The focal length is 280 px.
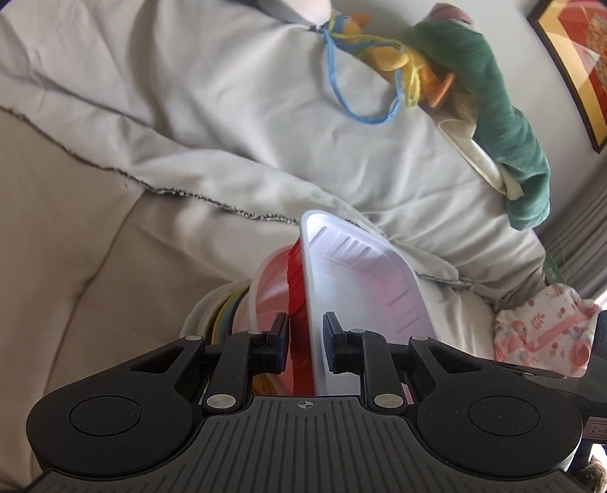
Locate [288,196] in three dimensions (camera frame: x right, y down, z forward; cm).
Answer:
(-2.7, -9.3, 48.2)

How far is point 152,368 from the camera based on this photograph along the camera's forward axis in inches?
2.88

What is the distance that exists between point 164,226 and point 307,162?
282mm

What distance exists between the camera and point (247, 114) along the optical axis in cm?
42.2

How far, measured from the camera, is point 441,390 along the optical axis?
0.06 metres

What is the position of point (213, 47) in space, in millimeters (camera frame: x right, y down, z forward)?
(-139, -310, 334)

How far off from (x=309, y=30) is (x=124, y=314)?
493 mm

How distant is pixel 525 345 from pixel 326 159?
77.2 centimetres

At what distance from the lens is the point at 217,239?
35.3 centimetres

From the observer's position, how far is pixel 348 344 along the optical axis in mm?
104

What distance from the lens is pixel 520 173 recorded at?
47.7 centimetres

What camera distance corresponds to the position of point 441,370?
7.0 centimetres

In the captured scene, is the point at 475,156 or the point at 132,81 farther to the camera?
the point at 475,156

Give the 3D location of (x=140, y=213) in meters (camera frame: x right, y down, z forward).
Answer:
(-0.214, -0.049, 0.325)

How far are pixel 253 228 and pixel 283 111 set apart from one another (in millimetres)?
209

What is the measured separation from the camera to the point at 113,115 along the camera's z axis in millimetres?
374

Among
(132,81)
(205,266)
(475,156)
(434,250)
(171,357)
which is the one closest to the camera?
(171,357)

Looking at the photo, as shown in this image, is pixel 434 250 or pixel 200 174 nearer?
pixel 200 174

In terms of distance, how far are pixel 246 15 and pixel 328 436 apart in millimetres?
495

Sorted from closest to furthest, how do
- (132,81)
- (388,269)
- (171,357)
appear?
(171,357)
(388,269)
(132,81)

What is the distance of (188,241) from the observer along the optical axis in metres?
0.33

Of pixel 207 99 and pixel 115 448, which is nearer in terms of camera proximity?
pixel 115 448

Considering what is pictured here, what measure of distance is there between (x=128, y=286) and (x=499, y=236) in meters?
0.82
